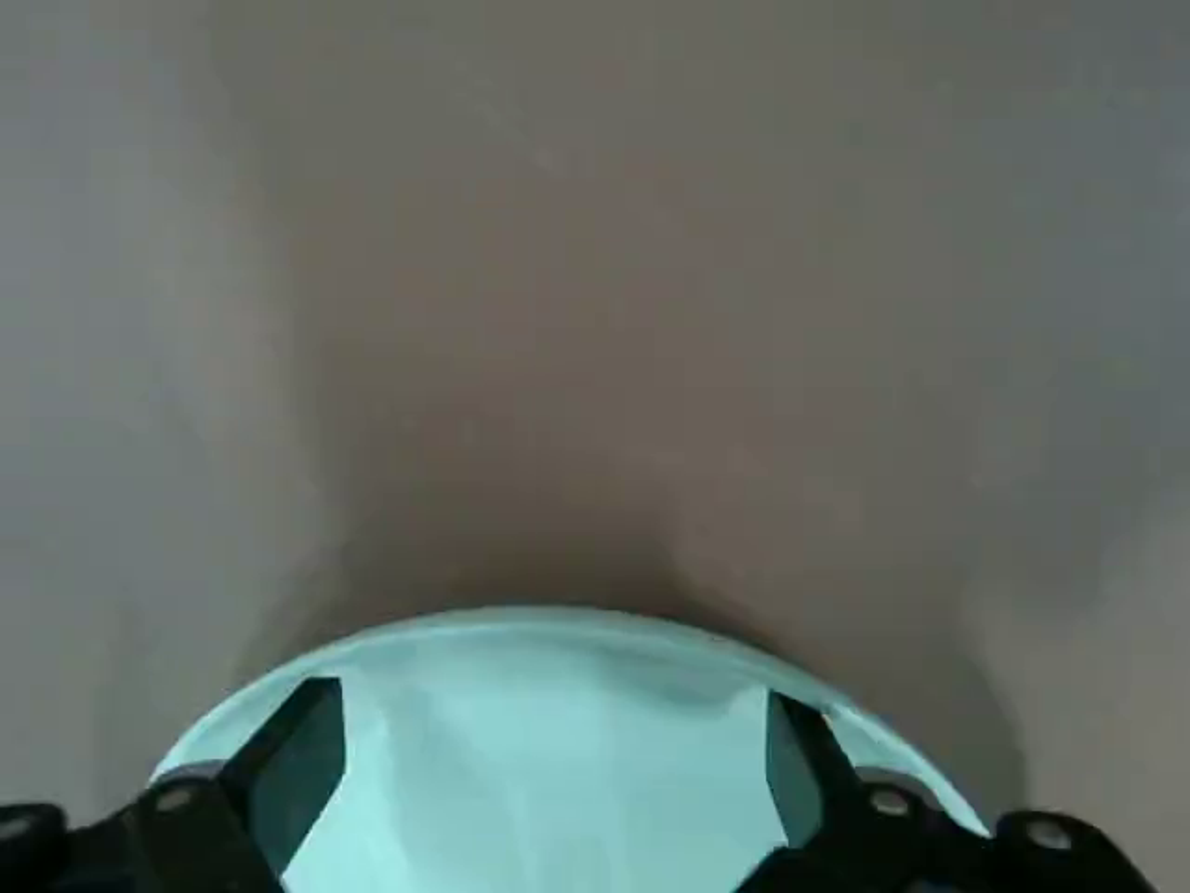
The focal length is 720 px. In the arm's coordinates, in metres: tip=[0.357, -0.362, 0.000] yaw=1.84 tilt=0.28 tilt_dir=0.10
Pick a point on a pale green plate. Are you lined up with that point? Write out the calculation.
Pale green plate: at (549, 698)
Spot straight below the gripper: (560, 690)
Error right in the picture ≈ -0.003 m
Error up in the picture ≈ 0.002 m
Picture right, in the arm's axes = (cos(yaw), sin(yaw)) = (cos(1.84), sin(1.84)) = (-0.266, 0.964)
Picture up, in the arm's axes = (-sin(yaw), cos(yaw)) = (-0.964, -0.266)
Move = error right · picture right + error up · picture up = -0.003 · (-0.266, 0.964) + 0.002 · (-0.964, -0.266) = (-0.001, -0.003) m
New position = tip + move = (0.357, -0.362) + (-0.001, -0.003) = (0.356, -0.365) m
Length of the move = √((-0.001)² + (-0.003)²) = 0.003 m
Lined up (within 0.02 m)? 0.003 < 0.02, so yes
